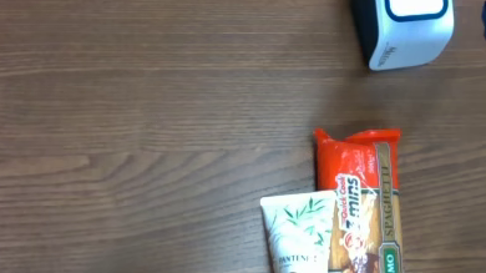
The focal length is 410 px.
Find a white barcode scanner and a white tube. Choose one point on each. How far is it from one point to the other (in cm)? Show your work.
White barcode scanner: at (404, 16), depth: about 41.5 cm
White tube: at (298, 215), depth: about 38.7 cm
Difference in the image plane: about 23.0 cm
Depth difference = 41.5 - 38.7 = 2.8 cm
Distance = sqrt(difference in the image plane^2 + depth difference^2) = sqrt(23.0^2 + 2.8^2) = 23.2 cm
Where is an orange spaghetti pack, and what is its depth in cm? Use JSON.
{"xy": [357, 160], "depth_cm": 40.0}
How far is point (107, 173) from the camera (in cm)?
38.9
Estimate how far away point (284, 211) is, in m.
0.40
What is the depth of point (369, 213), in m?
0.39
